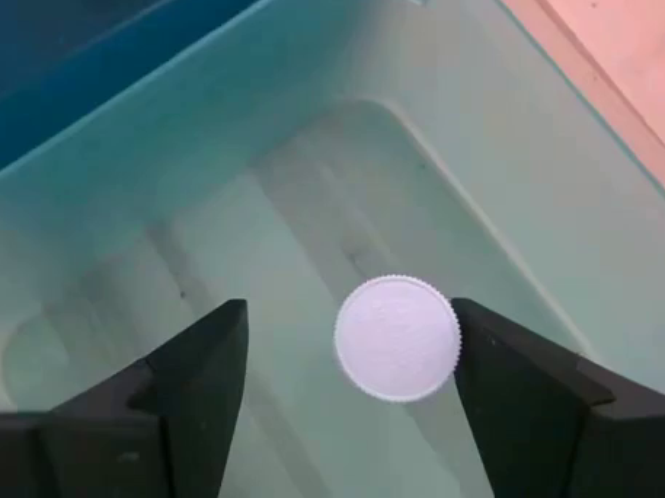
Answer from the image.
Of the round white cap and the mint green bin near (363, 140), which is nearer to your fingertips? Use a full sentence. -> In the comparison of the round white cap and the mint green bin, the gripper's nearest is the round white cap.
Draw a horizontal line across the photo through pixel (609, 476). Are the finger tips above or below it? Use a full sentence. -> The finger tips appear above pixel (609, 476) in the photo.
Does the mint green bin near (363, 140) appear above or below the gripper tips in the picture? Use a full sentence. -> The mint green bin near (363, 140) appears above the gripper tips in the picture.
